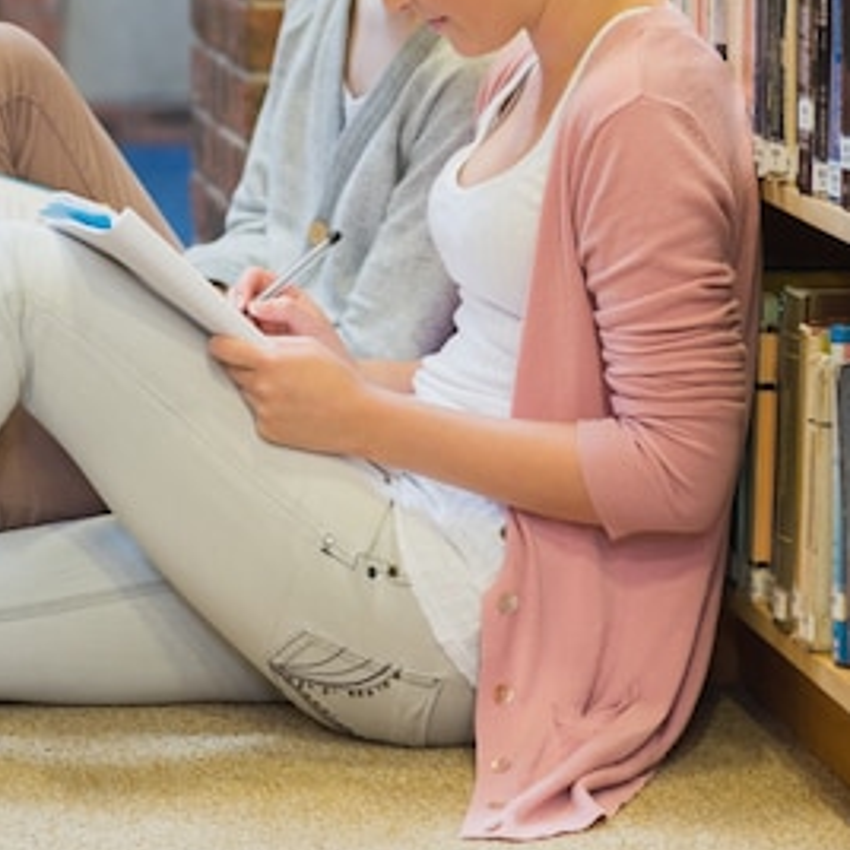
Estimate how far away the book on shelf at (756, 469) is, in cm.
256.6
